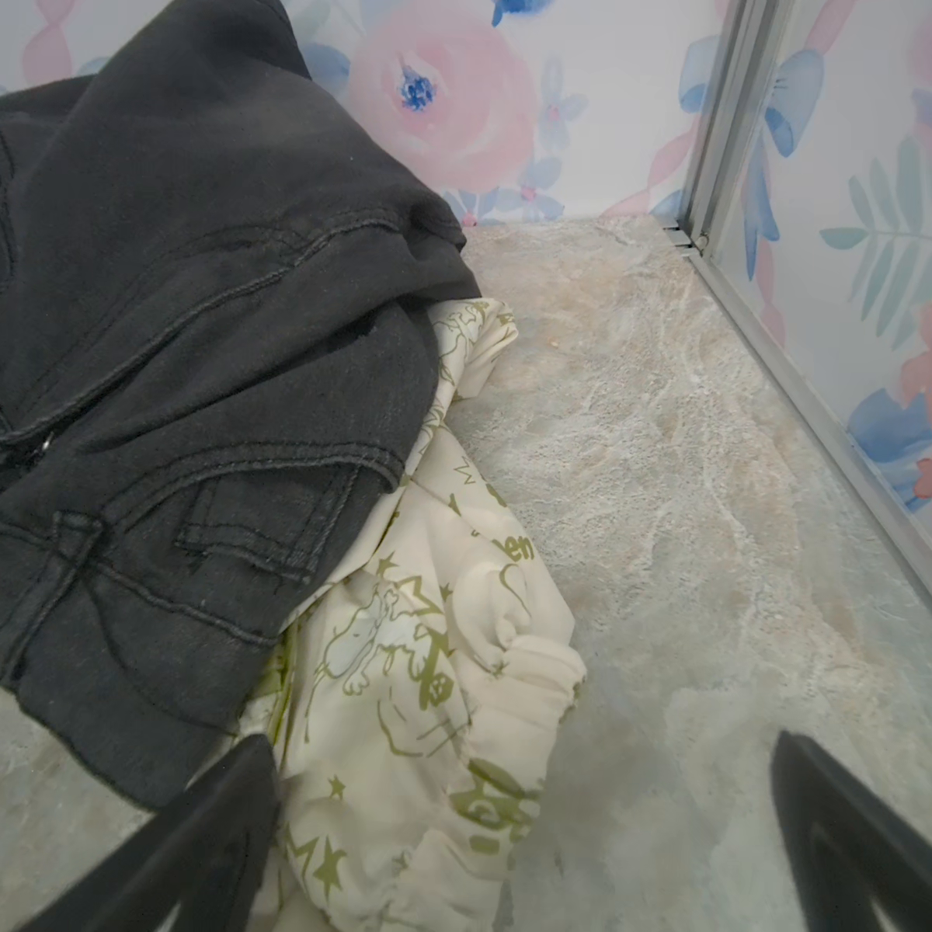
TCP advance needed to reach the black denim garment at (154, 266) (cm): 15
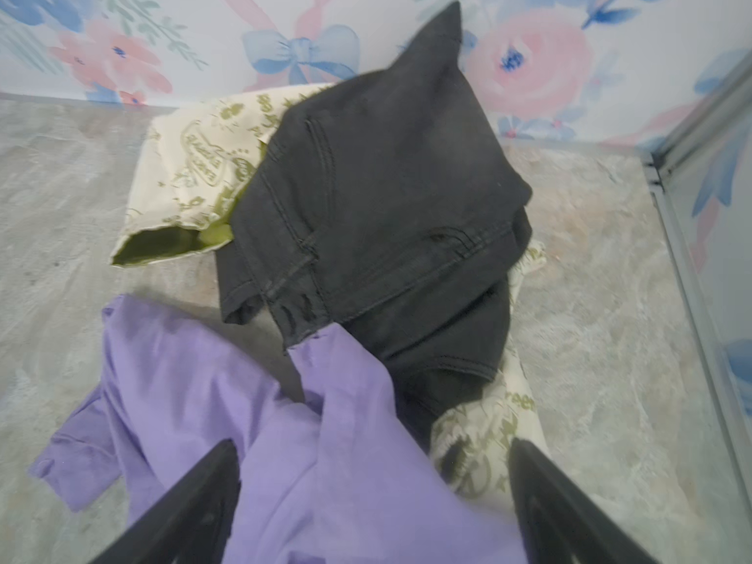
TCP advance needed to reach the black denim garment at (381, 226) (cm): 18
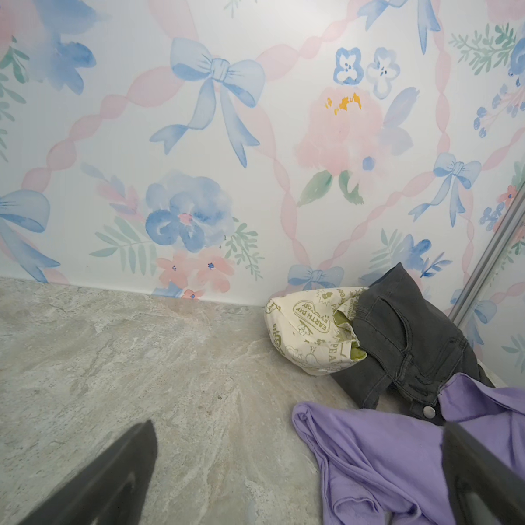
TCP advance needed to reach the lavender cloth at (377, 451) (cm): 16
